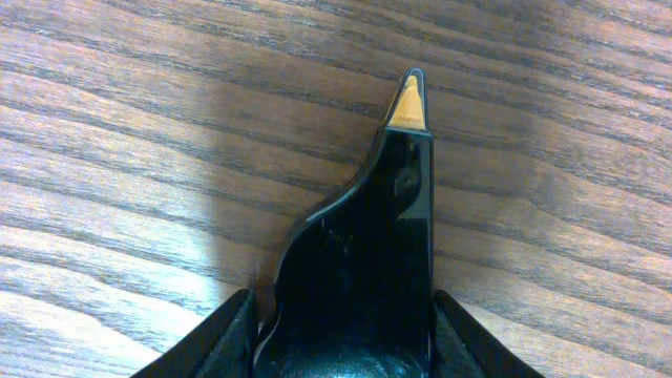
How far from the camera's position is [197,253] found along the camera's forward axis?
0.307ft

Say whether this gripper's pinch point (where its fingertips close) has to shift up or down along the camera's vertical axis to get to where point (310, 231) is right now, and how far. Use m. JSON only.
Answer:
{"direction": "up", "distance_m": 0.024}

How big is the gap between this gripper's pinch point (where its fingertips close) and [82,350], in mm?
77

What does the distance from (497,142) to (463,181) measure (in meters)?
0.01

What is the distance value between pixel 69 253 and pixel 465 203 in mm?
109

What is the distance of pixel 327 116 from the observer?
0.09 metres

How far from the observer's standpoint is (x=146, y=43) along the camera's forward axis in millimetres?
82

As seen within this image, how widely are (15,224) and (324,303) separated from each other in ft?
0.29

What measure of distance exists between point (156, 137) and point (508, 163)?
91 mm

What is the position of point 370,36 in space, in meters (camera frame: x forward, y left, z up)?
(0.082, -0.007, 0.037)

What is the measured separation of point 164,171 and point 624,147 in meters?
0.12

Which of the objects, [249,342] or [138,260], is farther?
[138,260]

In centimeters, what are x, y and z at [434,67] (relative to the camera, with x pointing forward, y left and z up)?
(8.3, -2.3, 3.0)

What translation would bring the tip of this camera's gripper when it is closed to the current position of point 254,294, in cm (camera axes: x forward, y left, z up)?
(0.1, 2.3, 0.4)

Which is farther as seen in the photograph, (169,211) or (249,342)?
(169,211)

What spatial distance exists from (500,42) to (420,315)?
0.07m

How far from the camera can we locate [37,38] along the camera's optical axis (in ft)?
0.27

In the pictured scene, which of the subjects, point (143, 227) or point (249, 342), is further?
point (143, 227)

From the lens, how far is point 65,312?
0.10 m

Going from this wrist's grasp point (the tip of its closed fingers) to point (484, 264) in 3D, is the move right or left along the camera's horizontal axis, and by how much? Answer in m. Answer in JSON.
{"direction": "right", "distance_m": 0.041}

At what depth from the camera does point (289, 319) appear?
7.9cm

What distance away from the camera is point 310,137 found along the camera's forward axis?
87 millimetres

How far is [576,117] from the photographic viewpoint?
8.6 cm

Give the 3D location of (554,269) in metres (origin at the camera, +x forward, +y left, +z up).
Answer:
(0.095, -0.060, -0.022)

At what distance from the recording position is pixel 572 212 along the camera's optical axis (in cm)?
9.1
